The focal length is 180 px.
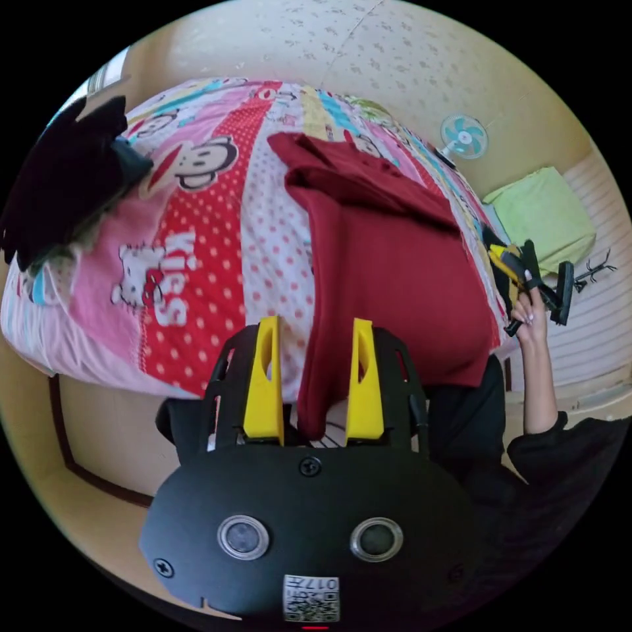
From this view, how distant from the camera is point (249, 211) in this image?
0.606 feet

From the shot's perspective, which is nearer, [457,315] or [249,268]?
[249,268]

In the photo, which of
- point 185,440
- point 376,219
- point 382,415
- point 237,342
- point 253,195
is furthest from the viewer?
point 376,219

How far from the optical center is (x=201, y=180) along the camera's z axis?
0.572 ft

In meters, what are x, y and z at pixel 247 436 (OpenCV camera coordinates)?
(-0.028, 0.044, 0.060)

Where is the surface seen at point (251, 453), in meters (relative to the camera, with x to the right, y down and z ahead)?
(-0.021, 0.041, 0.047)

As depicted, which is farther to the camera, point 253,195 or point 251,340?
point 253,195

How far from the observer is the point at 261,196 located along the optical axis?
0.647 ft

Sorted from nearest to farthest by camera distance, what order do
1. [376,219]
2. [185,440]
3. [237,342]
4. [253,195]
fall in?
[237,342], [185,440], [253,195], [376,219]

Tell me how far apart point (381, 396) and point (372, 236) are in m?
0.223

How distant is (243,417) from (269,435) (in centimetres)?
1.3

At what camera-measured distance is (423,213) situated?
11.84 inches

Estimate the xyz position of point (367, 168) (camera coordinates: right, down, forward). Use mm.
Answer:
(104, -330, 308)

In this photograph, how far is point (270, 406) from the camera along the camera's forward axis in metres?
0.069

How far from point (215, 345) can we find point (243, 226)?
126mm

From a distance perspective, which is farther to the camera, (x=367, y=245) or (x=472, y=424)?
(x=472, y=424)

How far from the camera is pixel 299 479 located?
0.042 m

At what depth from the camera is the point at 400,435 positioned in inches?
2.34

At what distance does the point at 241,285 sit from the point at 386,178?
0.391 metres

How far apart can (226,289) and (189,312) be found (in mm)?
38

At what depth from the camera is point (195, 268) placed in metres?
0.140

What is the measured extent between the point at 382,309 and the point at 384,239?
11.2cm

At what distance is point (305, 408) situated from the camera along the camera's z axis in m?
0.166
